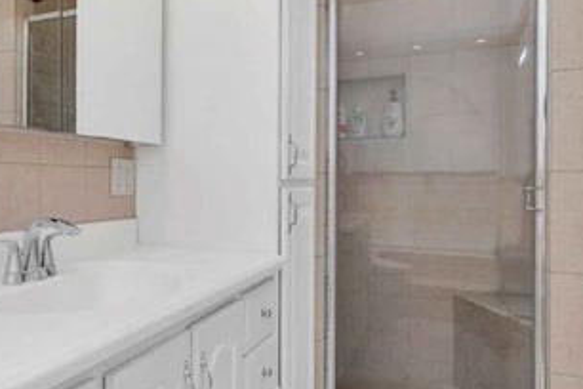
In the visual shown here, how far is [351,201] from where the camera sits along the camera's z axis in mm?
2321

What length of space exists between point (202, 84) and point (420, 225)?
3.81ft

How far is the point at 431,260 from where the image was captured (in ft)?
7.73

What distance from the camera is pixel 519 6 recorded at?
215 centimetres

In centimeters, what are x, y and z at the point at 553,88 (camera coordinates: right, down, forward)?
(78, -33, 185)

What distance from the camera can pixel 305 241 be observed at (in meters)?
1.88

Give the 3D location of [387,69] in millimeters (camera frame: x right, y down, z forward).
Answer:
(372, -517, 2336)

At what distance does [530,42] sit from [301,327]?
1.28 metres

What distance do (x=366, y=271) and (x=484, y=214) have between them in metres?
0.50

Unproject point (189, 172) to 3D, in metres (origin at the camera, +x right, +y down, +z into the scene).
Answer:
(-0.33, -0.07, 1.65)

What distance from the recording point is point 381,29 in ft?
7.64

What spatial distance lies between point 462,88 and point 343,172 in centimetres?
56

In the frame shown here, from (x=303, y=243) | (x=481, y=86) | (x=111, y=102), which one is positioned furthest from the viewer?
(x=481, y=86)

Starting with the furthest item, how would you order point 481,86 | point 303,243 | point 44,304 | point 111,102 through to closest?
1. point 481,86
2. point 303,243
3. point 111,102
4. point 44,304

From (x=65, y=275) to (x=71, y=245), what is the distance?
0.22m

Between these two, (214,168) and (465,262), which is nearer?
(214,168)

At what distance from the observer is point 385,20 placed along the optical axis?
2.33 m

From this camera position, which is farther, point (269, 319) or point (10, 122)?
point (269, 319)

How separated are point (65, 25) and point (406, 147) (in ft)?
4.84

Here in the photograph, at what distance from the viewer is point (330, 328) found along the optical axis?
2199mm

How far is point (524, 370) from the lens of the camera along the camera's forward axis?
211 cm

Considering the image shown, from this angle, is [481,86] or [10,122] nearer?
[10,122]

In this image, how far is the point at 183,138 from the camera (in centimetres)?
165
